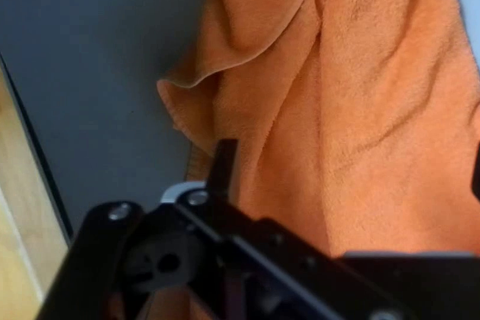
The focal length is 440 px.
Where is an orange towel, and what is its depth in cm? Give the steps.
Location: (382, 70)
Edge pixels: (171, 74), (478, 74)
Size in the image = 478 − 171 = 307 px
Real size ≈ 25.4 cm
Depth = focal length × real size / size in the image = 440 × 25.4 / 307 = 36.4 cm
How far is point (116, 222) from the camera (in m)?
0.10
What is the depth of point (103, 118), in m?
0.42
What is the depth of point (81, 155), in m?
0.43
